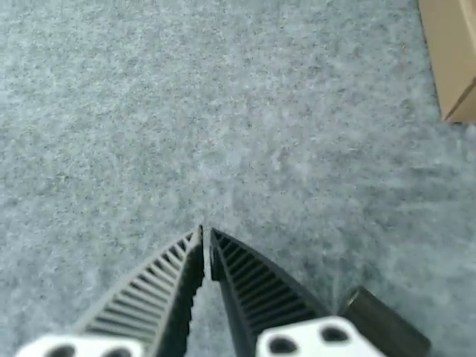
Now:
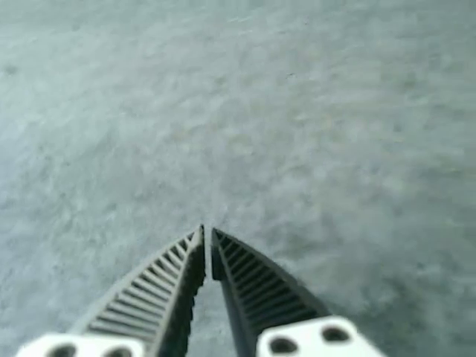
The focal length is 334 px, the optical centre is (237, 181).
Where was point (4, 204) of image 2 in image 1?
out of view
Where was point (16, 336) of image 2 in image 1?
out of view
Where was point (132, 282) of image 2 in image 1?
on the gripper
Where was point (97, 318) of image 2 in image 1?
on the gripper
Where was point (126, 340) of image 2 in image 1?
on the gripper
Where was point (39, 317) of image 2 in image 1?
out of view
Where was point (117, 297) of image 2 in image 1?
on the gripper
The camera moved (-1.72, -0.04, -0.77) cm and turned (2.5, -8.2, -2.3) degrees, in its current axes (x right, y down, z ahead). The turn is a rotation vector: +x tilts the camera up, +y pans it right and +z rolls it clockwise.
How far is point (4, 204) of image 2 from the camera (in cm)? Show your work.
In image 1: out of view, so can't triangulate
Depth by eye ≈ 22.5 cm
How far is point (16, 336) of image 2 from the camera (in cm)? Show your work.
In image 1: out of view, so can't triangulate
Depth by eye ≈ 18.3 cm
